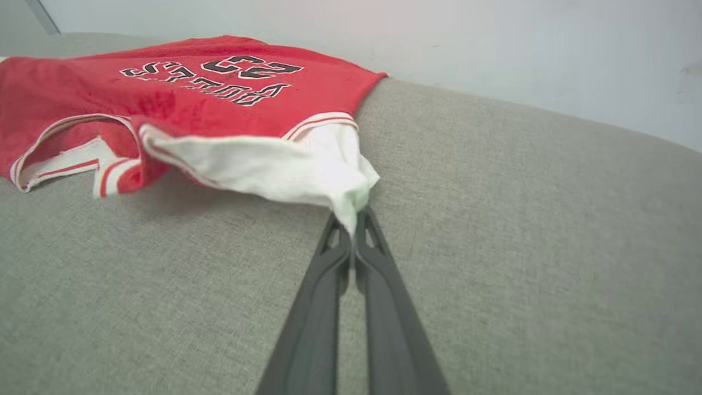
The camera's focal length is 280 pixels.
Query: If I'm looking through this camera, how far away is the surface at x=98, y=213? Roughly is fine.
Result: About 18 centimetres
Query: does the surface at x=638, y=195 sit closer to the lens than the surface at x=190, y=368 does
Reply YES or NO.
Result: NO
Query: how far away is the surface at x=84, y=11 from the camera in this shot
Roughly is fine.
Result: About 67 centimetres
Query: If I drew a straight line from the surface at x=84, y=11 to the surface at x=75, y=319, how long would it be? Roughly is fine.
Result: About 95 centimetres
